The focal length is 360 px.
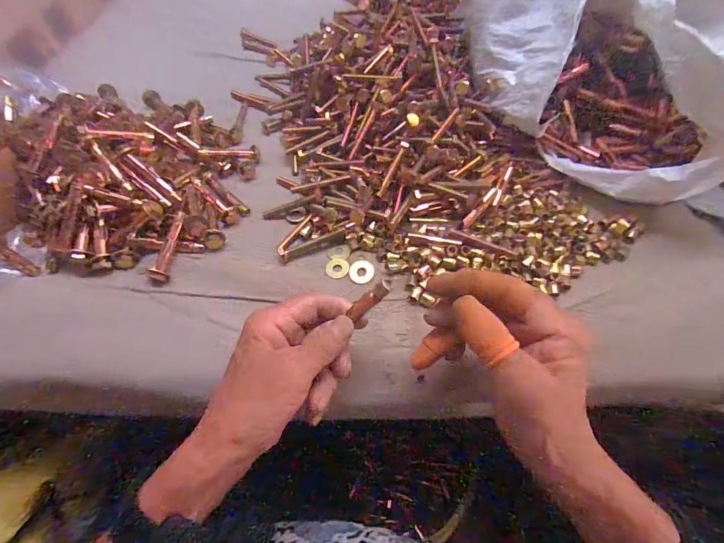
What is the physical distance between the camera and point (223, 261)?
1.079 ft

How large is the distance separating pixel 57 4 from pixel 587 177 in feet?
2.387

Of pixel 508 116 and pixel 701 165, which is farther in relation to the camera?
pixel 508 116

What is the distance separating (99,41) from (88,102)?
0.219 metres

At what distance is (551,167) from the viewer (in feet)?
1.156

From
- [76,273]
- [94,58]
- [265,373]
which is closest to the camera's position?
[265,373]

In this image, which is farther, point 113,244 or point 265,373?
point 113,244

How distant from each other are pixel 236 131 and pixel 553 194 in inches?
13.98

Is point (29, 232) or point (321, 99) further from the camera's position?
point (321, 99)

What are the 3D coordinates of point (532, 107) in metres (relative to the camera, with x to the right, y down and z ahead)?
(0.162, -0.156, 0.340)

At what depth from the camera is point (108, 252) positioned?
31.1cm

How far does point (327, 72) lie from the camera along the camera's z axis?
38.7 cm

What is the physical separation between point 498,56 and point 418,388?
1.113 feet

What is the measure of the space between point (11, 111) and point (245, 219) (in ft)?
0.886

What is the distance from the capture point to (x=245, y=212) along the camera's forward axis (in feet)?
1.159

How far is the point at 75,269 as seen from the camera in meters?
0.307

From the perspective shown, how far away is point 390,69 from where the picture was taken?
38.6cm

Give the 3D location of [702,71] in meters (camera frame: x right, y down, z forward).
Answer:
(0.244, -0.143, 0.256)

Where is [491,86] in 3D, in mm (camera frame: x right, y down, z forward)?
(138, -198, 382)

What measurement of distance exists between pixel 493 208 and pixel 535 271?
0.070m

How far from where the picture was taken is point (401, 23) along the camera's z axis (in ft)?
1.364

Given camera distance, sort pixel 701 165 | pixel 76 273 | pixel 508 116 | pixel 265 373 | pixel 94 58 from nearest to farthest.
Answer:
pixel 265 373
pixel 701 165
pixel 76 273
pixel 508 116
pixel 94 58

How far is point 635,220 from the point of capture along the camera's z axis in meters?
0.325
